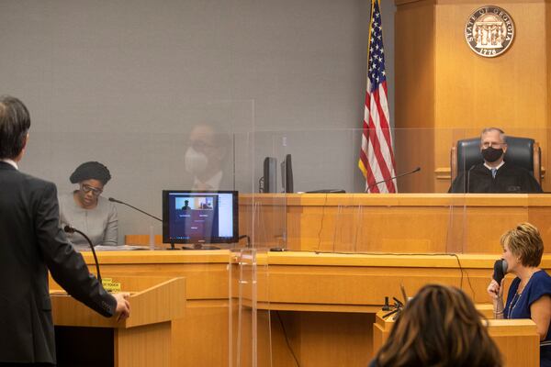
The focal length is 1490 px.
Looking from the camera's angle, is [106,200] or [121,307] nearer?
[121,307]

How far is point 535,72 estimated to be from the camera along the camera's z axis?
1402 cm

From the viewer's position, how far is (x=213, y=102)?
859cm

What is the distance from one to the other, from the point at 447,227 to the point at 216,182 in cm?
165

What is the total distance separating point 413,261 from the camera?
354 inches

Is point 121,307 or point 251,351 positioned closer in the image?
point 121,307

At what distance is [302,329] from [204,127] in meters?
1.66

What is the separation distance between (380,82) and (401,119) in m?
0.65

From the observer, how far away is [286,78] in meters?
15.1

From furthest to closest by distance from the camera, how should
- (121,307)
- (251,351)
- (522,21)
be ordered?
(522,21), (251,351), (121,307)

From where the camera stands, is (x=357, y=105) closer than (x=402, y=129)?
No

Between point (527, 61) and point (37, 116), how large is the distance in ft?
15.4

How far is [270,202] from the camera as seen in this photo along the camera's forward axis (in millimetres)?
9157

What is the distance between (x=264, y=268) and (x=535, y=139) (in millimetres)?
1962

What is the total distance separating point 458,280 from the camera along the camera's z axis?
8.87 m

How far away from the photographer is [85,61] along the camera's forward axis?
14653mm

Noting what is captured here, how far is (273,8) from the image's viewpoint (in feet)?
49.5

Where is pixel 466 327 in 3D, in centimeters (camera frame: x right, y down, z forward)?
(41, 31, 318)

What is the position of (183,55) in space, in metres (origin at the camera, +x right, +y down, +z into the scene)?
(-0.92, -1.28, 14.84)

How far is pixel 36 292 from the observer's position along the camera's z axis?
493 cm

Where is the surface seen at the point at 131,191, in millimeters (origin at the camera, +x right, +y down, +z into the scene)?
(-817, 44, 8449)

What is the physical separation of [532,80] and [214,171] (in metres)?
6.22

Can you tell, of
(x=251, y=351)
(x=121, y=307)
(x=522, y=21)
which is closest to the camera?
(x=121, y=307)
